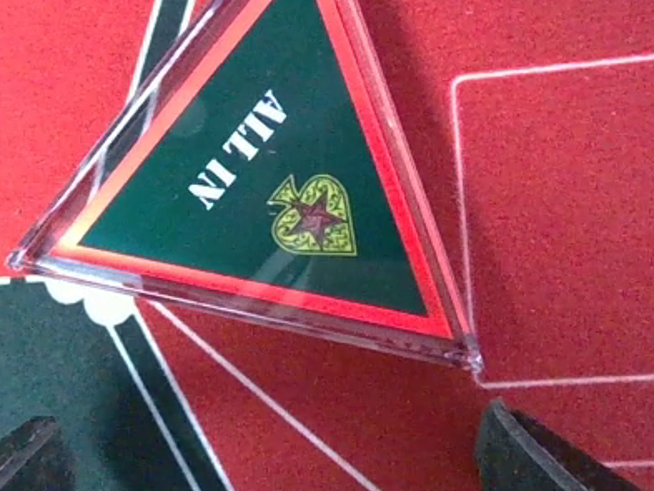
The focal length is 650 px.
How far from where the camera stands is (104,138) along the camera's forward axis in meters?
0.096

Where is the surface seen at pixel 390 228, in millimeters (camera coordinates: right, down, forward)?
(9, -2, 96)

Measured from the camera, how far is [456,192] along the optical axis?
9.6 cm

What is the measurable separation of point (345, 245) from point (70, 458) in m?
0.054

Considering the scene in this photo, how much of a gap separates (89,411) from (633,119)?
0.304ft

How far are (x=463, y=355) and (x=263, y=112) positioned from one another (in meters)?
0.046

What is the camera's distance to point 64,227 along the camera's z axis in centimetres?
9.8

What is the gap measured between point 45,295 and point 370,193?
5.4cm

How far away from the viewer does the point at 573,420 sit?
0.098 meters

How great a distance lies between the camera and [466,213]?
0.096 m

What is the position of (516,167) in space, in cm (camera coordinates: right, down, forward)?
(2.7, -1.1, 9.5)

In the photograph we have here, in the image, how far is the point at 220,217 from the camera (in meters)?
0.096

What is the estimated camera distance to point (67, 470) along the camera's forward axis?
96 mm

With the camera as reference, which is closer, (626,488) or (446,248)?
(626,488)

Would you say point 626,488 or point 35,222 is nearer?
point 626,488

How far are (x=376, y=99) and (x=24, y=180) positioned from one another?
0.057 m

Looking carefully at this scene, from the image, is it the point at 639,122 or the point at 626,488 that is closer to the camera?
the point at 626,488

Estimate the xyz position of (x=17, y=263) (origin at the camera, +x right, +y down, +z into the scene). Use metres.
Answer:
(-0.049, 0.003, 0.099)

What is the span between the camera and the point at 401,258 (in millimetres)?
96

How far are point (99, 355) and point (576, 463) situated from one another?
2.74 inches

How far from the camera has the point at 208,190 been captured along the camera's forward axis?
3.77 inches
